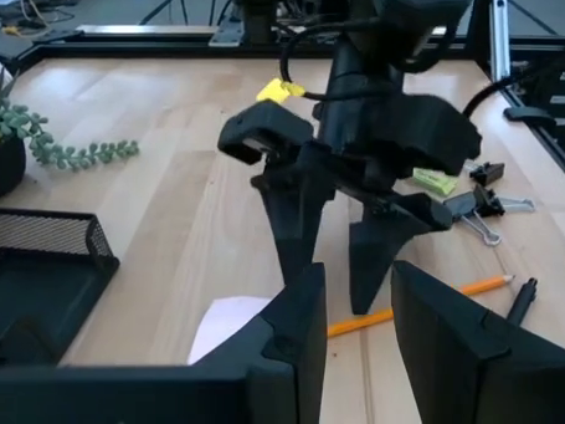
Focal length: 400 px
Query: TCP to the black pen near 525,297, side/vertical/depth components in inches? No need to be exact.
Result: Right: 6 in, then down: 4 in, then forward: 6 in.
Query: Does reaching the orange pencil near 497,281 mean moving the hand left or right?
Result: Right.
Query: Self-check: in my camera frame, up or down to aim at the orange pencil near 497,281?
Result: Down.
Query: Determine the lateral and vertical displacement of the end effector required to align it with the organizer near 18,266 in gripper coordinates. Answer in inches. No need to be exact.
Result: Left: 10 in, then down: 4 in.
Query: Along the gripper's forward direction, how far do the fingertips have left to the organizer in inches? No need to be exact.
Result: Around 7 in.
